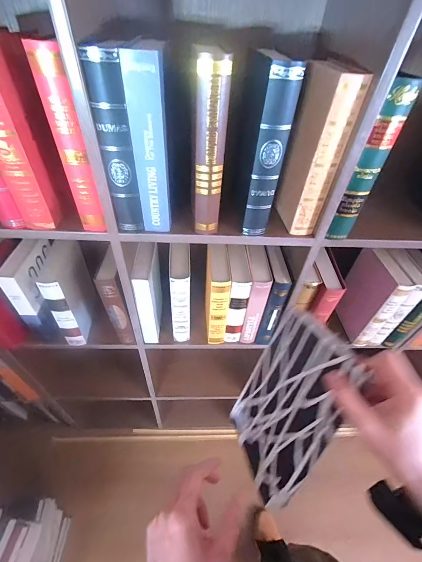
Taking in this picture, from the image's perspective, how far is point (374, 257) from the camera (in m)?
0.712

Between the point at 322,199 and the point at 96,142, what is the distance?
38.6 cm

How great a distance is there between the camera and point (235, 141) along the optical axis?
1.695 feet

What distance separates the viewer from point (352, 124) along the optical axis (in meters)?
0.406

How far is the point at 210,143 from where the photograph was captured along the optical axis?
1.342 ft

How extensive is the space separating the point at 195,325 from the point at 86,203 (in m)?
0.469

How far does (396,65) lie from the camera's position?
34.2 centimetres

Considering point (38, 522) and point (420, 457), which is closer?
point (420, 457)

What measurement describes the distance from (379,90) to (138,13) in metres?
0.456

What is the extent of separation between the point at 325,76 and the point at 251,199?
0.652 feet

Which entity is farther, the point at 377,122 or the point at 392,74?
the point at 377,122

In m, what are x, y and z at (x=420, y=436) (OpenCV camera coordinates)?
(0.217, 0.162, 0.278)

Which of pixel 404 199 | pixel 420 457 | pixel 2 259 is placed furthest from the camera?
pixel 404 199

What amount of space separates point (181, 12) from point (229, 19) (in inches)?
3.64

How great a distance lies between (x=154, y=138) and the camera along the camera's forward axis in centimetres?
40.3

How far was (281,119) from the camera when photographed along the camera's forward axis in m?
0.403

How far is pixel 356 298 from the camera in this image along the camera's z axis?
80.5cm

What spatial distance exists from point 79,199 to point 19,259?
27.2 cm

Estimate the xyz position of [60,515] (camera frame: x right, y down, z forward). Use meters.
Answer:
(-0.598, 0.930, 1.067)

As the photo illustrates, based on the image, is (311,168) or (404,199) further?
(404,199)

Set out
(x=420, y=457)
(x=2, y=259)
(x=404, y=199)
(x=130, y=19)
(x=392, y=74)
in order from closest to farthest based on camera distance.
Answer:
(x=420, y=457) < (x=392, y=74) < (x=130, y=19) < (x=2, y=259) < (x=404, y=199)

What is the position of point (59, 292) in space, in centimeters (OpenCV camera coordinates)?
(-34.9, 2.6, 61.8)

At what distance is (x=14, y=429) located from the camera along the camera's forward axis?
141.9 centimetres
